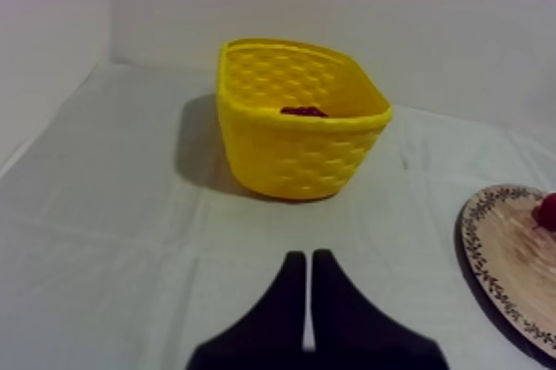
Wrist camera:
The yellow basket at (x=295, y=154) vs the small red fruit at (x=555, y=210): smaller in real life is the small red fruit.
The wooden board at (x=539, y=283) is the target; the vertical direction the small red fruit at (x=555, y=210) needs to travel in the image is down.
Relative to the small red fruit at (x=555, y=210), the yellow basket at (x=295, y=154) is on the left in the image.
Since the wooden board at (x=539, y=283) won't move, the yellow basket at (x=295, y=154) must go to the right in the image to meet it.
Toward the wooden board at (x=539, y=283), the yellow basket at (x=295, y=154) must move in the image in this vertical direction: down.
